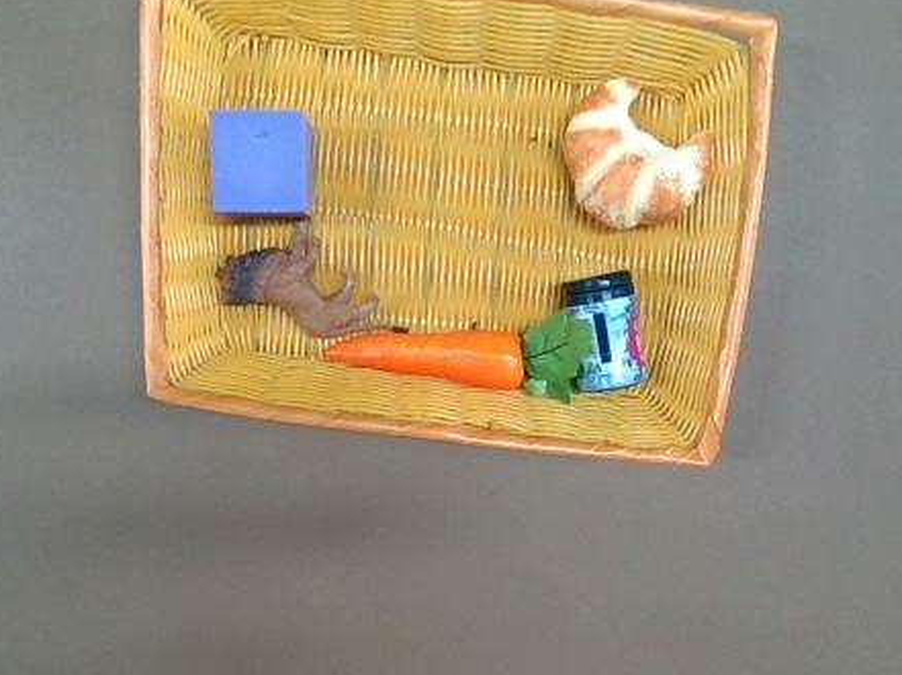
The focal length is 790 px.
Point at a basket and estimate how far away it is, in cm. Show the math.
Position in the image: (436, 82)
Opposite edges: (142, 172), (754, 241)
Size in the image = sqrt((754 - 142)^2 + (241 - 172)^2) = 616 px
Actual size: about 39.3 cm
Depth = focal length * actual size / size in the image = 790 * 39.3 / 616 = 50.4 cm
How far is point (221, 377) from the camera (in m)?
0.553
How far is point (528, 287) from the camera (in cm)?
57.8
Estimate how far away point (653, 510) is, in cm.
60.7
